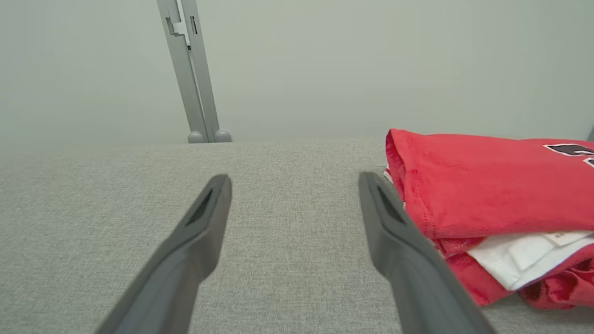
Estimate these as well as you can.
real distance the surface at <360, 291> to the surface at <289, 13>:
577 millimeters.
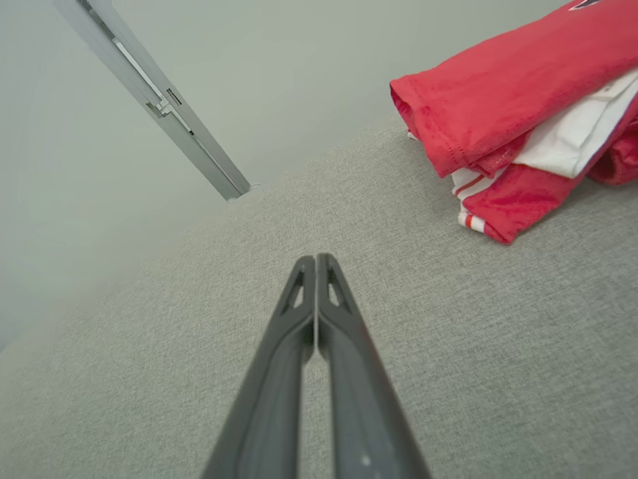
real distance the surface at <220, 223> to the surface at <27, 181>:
627 millimeters.
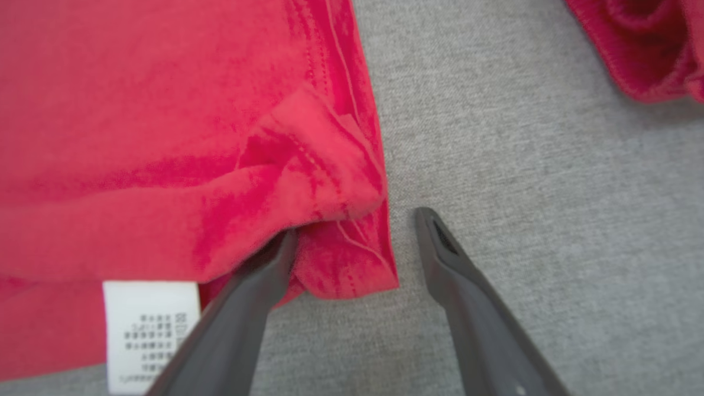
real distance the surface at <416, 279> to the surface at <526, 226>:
38 millimeters.
